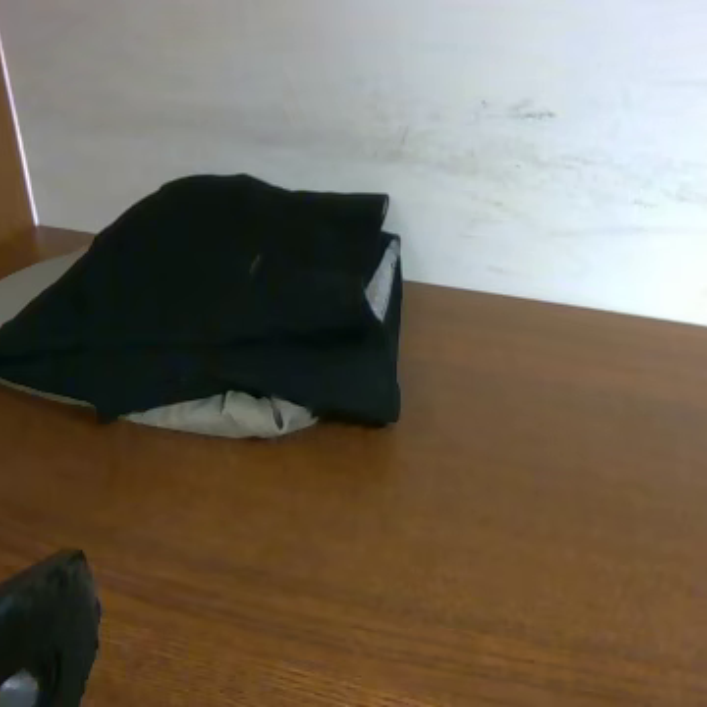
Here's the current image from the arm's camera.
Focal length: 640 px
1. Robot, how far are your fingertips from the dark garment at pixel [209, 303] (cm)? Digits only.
39.3
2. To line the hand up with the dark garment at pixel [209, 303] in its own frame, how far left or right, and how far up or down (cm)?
14.4 left; 9.5 down
